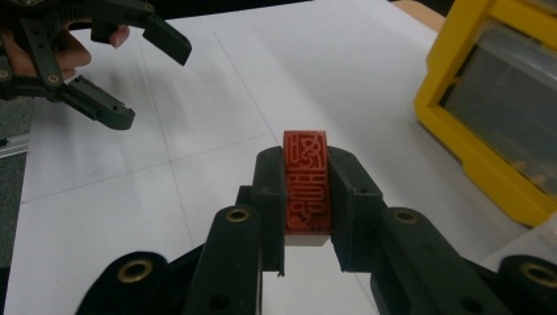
Out of point (x=428, y=76) and point (x=76, y=196), which is closer in?
Answer: point (x=76, y=196)
Out of point (x=298, y=59) and point (x=80, y=167), which is closer in?
Answer: point (x=80, y=167)
Out of point (x=285, y=57) and point (x=541, y=175), which is closer in?
Answer: point (x=541, y=175)
